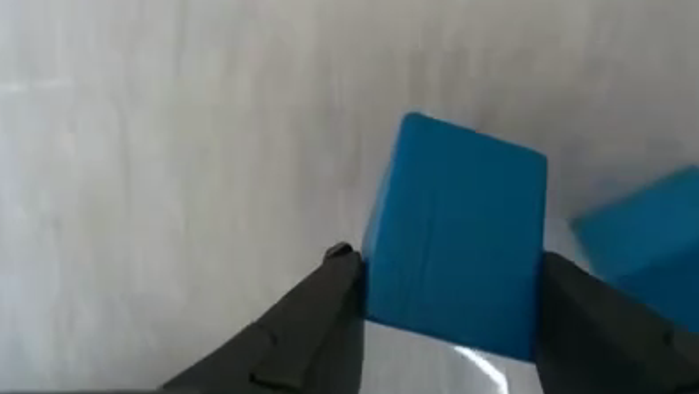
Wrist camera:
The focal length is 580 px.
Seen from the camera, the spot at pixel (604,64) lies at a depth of 10.7 cm.
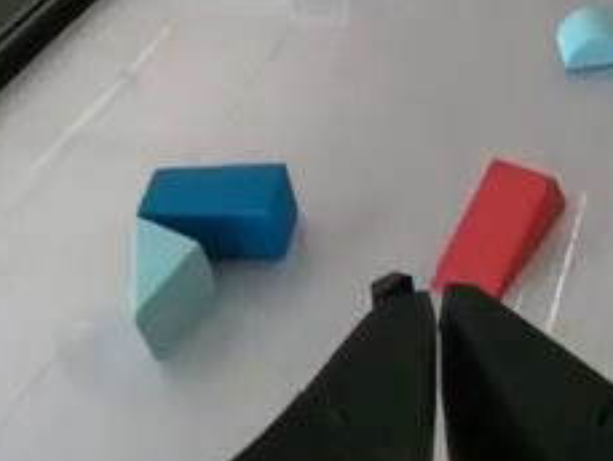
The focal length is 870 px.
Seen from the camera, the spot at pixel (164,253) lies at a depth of 34.4 cm.
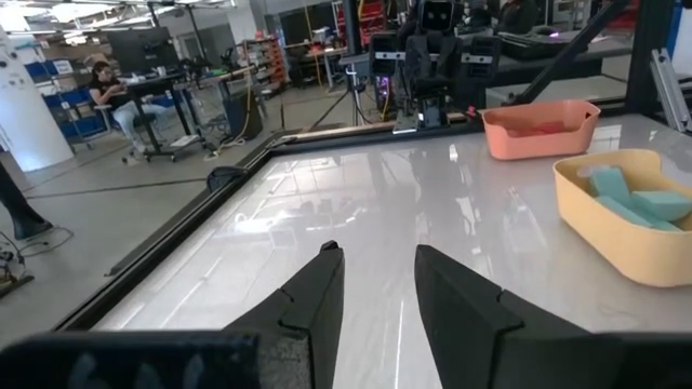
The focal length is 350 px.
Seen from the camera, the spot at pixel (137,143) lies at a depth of 360.1 cm.
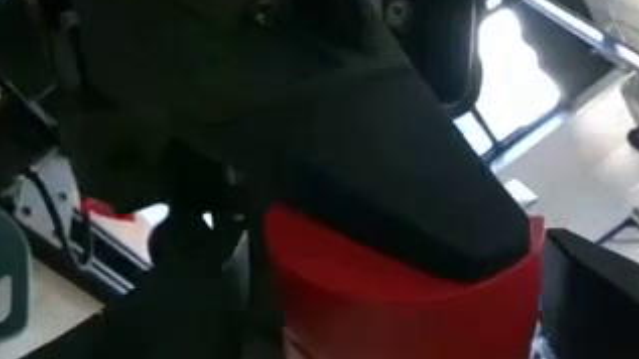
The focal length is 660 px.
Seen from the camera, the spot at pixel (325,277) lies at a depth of 8.7 cm.
